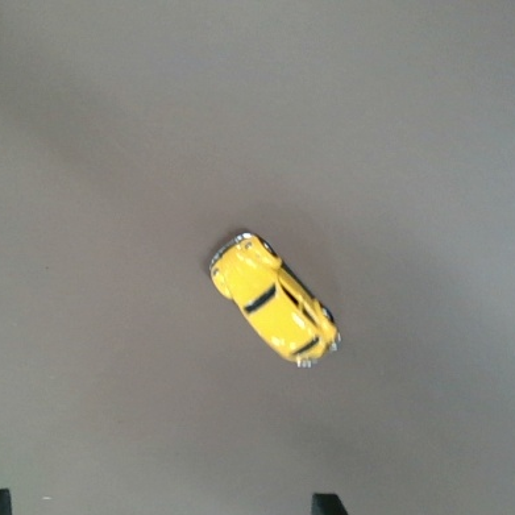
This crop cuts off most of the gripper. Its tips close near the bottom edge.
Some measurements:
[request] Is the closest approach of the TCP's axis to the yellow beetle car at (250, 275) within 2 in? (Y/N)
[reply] N
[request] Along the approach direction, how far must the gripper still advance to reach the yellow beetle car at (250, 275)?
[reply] 20 cm
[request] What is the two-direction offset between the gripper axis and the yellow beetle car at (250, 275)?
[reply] right by 5 cm, up by 7 cm
